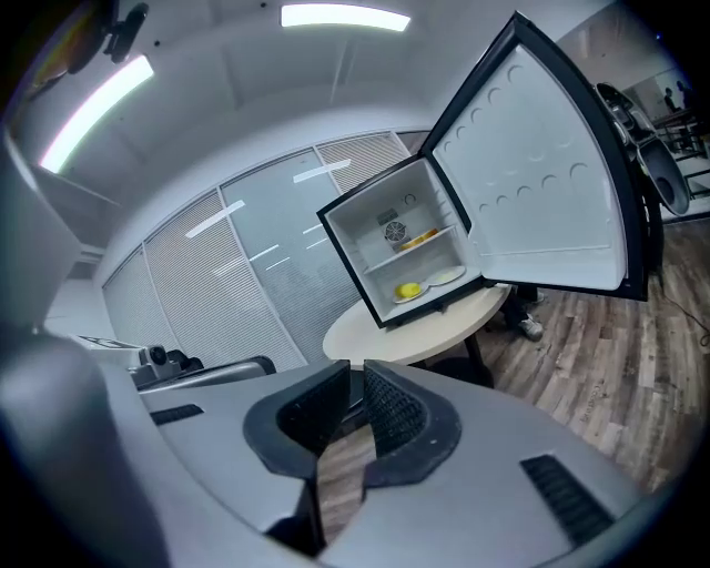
Report the depth difference of the point at column 254, row 213 with respect to the point at column 503, row 252. (in m)
=> 1.06
Now find how far the point at column 503, row 252 is from the point at column 254, row 213. (in m)
=> 1.78
How far away does the point at column 302, row 212 sit from the point where this was shot, in m?
=> 1.49
How far does the point at column 215, row 256 lie from the point of view of this shot, in m?
=> 1.30
How far is the point at column 493, row 344 away from the point at column 215, row 256, in m?
=> 2.44
What's the 3D distance the point at column 250, row 181 to the point at column 302, row 212, in m?
=> 0.67
Estimate depth: the point at column 250, row 181. (in m)
=> 1.38
